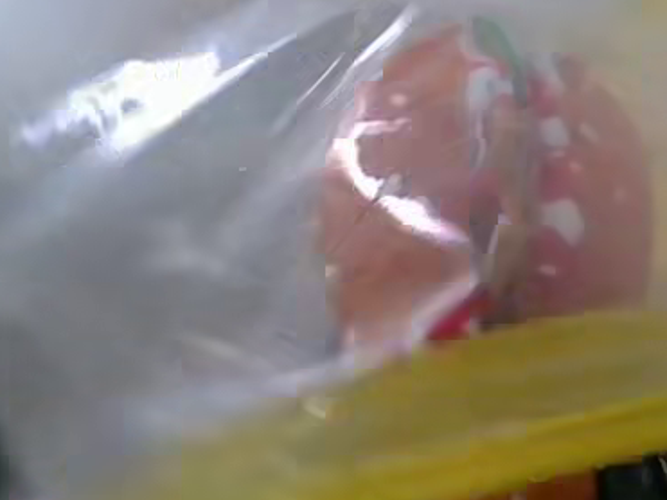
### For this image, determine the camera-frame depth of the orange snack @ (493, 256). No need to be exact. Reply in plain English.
From the lens, the orange snack @ (493, 256) is about 3 in away.

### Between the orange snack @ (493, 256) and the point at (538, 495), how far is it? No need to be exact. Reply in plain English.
The straight-line distance between the point at (538, 495) and the orange snack @ (493, 256) is 1 in.

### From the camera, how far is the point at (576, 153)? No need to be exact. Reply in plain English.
Seen from the camera, the point at (576, 153) lies at a depth of 3 in.

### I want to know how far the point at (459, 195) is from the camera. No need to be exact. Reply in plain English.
The depth at the point at (459, 195) is 3 in.

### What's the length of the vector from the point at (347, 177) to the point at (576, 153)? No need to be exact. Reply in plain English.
Taking depth into account, the point at (347, 177) and the point at (576, 153) are 1 in apart.

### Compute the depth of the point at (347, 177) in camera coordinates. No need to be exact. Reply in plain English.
From the lens, the point at (347, 177) is about 3 in away.

